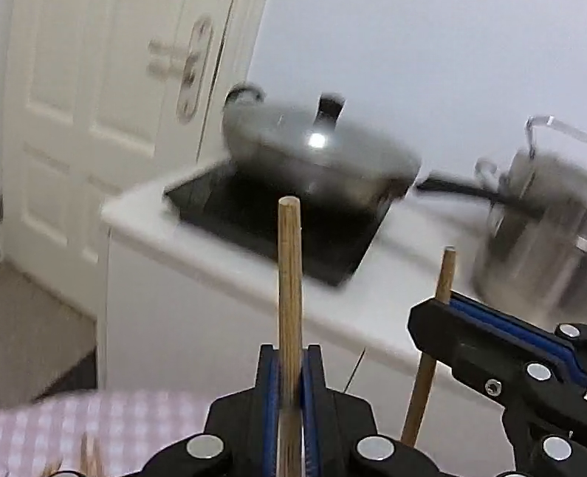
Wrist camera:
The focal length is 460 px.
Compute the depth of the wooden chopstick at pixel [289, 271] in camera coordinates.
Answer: 4.5 in.
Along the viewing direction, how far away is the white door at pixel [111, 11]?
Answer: 39.5 in.
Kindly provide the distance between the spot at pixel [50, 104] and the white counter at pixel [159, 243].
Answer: 36.3 in.
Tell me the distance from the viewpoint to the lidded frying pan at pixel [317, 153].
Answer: 22.3 in.
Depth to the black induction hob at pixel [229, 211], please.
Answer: 23.9 in.
